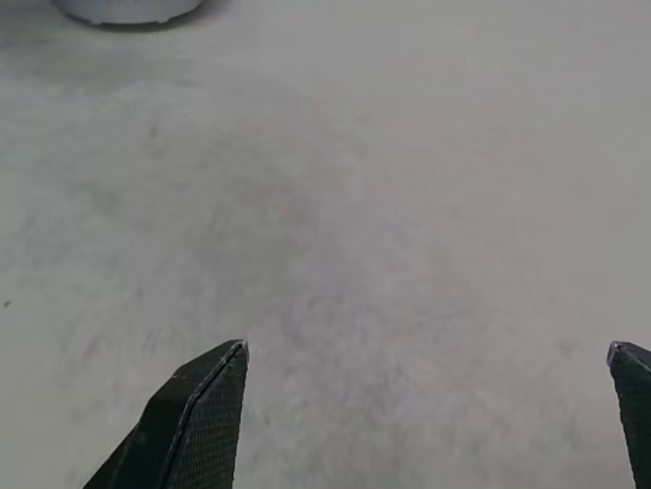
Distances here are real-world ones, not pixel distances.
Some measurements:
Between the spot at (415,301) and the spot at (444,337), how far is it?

roughly 0.017m

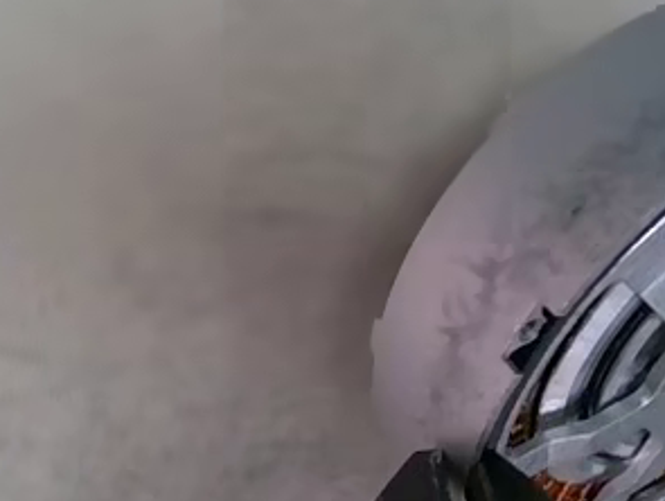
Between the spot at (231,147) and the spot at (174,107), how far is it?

roughly 0.009m

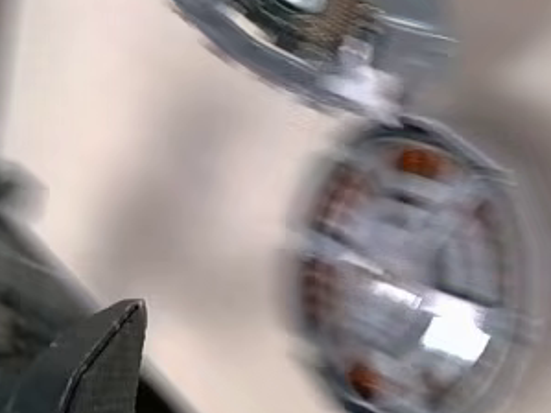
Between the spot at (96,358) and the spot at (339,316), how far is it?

roughly 0.116m

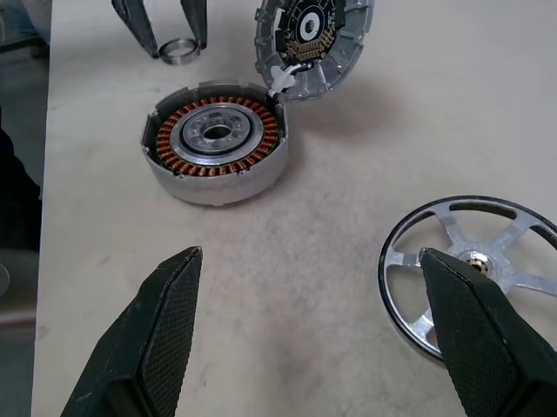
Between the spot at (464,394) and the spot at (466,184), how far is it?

roughly 0.134m

